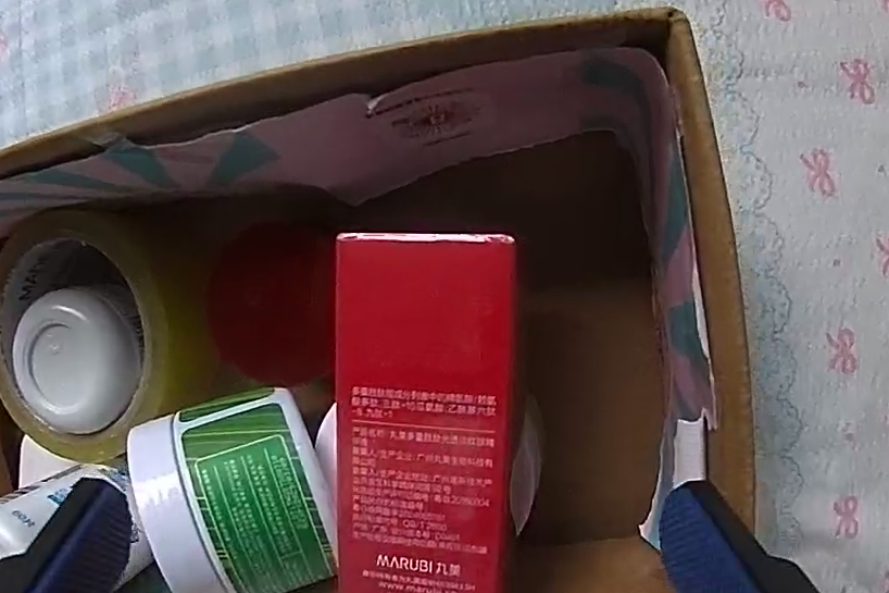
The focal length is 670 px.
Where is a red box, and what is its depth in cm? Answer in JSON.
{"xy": [425, 429], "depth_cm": 14.9}
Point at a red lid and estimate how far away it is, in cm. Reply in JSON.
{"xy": [275, 309], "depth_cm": 20.6}
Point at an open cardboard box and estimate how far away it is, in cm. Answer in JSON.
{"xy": [724, 321], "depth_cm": 11.6}
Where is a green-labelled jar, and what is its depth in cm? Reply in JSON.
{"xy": [234, 501], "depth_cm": 18.3}
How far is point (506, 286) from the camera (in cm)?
14.1
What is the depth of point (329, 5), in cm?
22.8
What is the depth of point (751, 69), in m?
0.189
